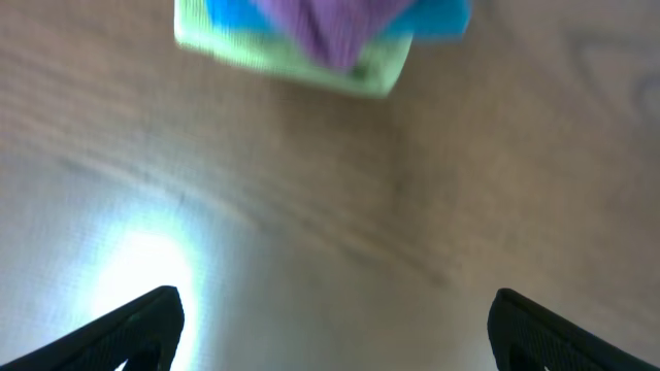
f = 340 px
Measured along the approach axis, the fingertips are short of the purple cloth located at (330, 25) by 97 mm.
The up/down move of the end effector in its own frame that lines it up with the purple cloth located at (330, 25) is 71 mm up.
